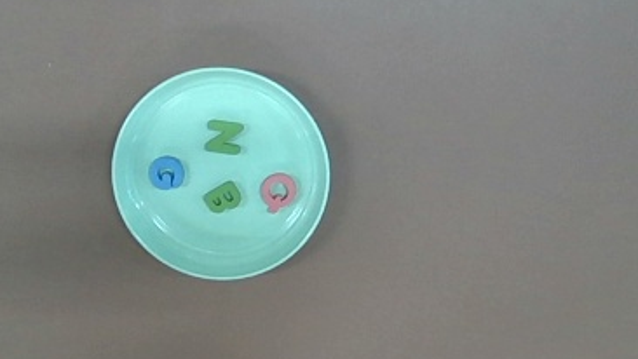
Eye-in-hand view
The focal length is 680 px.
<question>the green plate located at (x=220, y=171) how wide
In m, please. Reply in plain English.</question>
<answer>0.198 meters, roughly.</answer>
